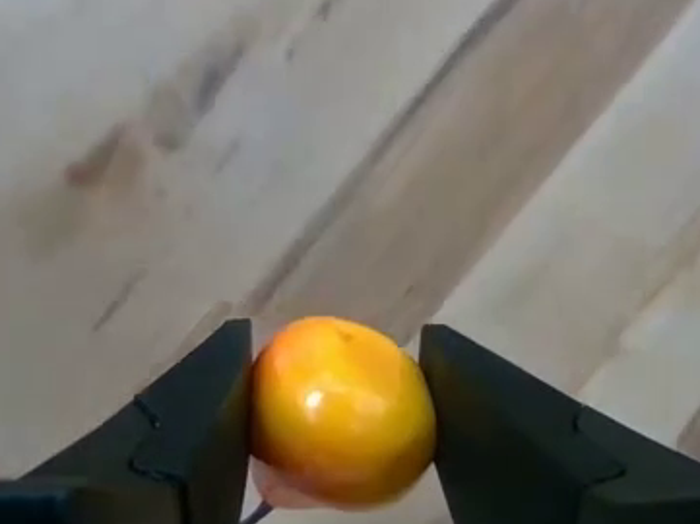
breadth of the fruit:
27 mm
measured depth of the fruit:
86 mm
